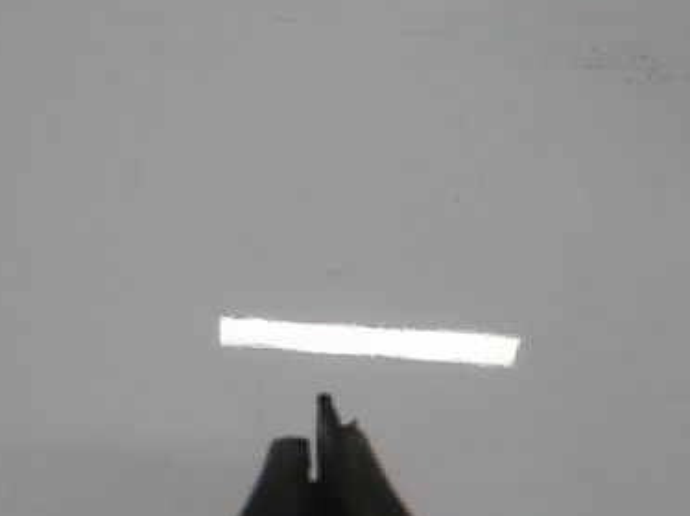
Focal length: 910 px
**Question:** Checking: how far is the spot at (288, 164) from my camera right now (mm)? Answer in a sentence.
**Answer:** The depth is 342 mm.

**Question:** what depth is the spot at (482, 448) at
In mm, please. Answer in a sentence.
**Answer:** The depth is 331 mm.

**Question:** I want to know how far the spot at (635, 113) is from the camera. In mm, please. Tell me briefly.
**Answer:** Roughly 354 mm.

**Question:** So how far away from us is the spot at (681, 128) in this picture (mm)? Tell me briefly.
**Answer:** Close to 354 mm.

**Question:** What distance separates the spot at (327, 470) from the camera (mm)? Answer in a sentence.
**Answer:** The camera is 103 mm from the spot at (327, 470).

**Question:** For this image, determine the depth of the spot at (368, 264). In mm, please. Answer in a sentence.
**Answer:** The camera is 339 mm from the spot at (368, 264).

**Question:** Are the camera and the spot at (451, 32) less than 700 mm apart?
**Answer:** Yes.

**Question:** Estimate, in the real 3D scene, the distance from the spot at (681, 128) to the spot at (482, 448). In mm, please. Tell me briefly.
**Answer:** Around 144 mm, point to point.

